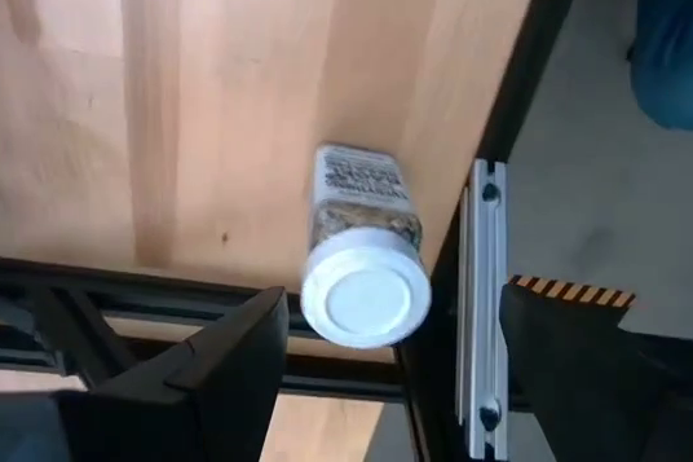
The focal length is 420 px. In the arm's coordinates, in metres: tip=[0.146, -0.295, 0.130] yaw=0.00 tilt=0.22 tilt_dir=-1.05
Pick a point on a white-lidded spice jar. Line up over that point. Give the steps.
White-lidded spice jar: at (366, 286)
Spot straight below the gripper: (371, 239)
Error right in the image ≈ -0.003 m
Error up in the image ≈ -0.014 m
Image right, in the arm's axes = (cos(yaw), sin(yaw)) = (cos(0.00), sin(0.00)) = (1.000, 0.000)
Image up, in the arm's axes = (-sin(yaw), cos(yaw)) = (0.000, 1.000)
Move = error right × image right + error up × image up = -0.003 × (1.000, 0.000) + (-0.014) × (0.000, 1.000) = (-0.003, -0.014) m
New position = tip + move = (0.146, -0.295) + (-0.003, -0.014) = (0.143, -0.309) m
Length of the move = √((-0.003)² + (-0.014)²) = 0.014 m
Lined up to begin with (within 0.02 m)? 0.014 < 0.02, so yes
